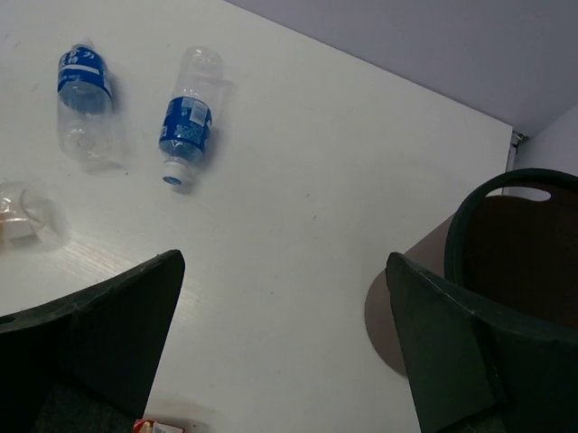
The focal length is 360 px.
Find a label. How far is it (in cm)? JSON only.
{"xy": [81, 63], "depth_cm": 47.8}
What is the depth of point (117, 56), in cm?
56.4
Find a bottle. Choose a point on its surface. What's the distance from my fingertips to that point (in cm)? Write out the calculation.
Where the fingertips would meet: at (283, 259), depth ≈ 14.9 cm
Bottle: at (185, 131), depth ≈ 47.5 cm
Forward = object depth − fingertip depth = 47.5 − 14.9 = 32.6 cm
Right of the fingertips ≈ -14.4 cm
Down from the fingertips ≈ -13.0 cm
Distance = √(forward² + right² + down²) = √(32.6² + (-14.4)² + (-13.0)²) = 37.9 cm
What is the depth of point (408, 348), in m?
0.120
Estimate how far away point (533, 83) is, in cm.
55.3
